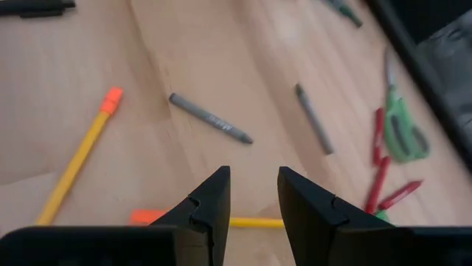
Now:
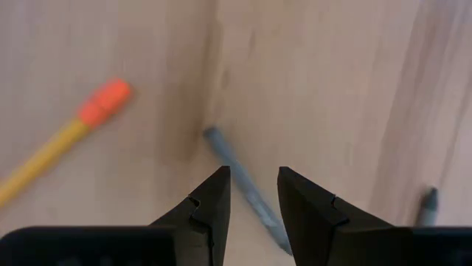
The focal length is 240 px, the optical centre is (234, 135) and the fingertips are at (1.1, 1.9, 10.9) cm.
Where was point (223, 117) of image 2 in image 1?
[176, 88]
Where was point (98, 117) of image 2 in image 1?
[113, 107]
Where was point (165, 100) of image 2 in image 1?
[141, 91]
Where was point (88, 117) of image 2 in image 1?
[108, 107]
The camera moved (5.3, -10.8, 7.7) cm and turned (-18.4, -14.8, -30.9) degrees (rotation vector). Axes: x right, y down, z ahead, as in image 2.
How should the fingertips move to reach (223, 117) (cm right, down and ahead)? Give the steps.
Same point in image 1: (176, 88)
Lens distortion: small
With the camera's turn undone = (176, 88) rotated by (18.4, 14.8, 30.9) degrees = (292, -6)
Disparity in y = -6 - 117 = -123 px
Pixels from centre = -6 - 135 = -141 px
Depth = (focal length · move down - pixels from centre · move ahead) / disparity = (240 · (-10.8) - (-141) · 7.7) / (-123) = (-2592 - (-1085.7)) / (-123) = -1506.3 / (-123) = 12.2 cm
Right of the camera = (x - centre x) · depth / focal length = (223 - 234) · 12.2 / 240 = -0.6 cm
Down from the camera = (y - centre y) · depth / focal length = (117 - 135) · 12.2 / 240 = -0.9 cm
From the fingertips = (right, down, depth) - fingertips = (-0.6, -0.9, 12.2) - (1.1, 1.9, 10.9) = (-1.7, -2.8, 1.3) cm
Would the fingertips close on that exact spot? no
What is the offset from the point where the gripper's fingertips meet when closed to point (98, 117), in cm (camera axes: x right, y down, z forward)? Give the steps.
Same point in image 1: (113, 107)
Lens distortion: small
With the camera's turn undone = (113, 107) rotated by (18.4, 14.8, 30.9) degrees = (224, -15)
Disparity in y = -15 - 117 = -132 px
Pixels from centre = -15 - 135 = -150 px
Depth = (focal length · move down - pixels from centre · move ahead) / disparity = (240 · (-10.8) - (-150) · 7.7) / (-132) = (-2592 - (-1155)) / (-132) = -1437 / (-132) = 10.9 cm
Right of the camera = (x - centre x) · depth / focal length = (98 - 234) · 10.9 / 240 = -6.2 cm
Down from the camera = (y - centre y) · depth / focal length = (117 - 135) · 10.9 / 240 = -0.8 cm
From the fingertips = (right, down, depth) - fingertips = (-6.2, -0.8, 10.9) - (1.1, 1.9, 10.9) = (-7.3, -2.7, 0.0) cm
Would the fingertips close on that exact spot? no
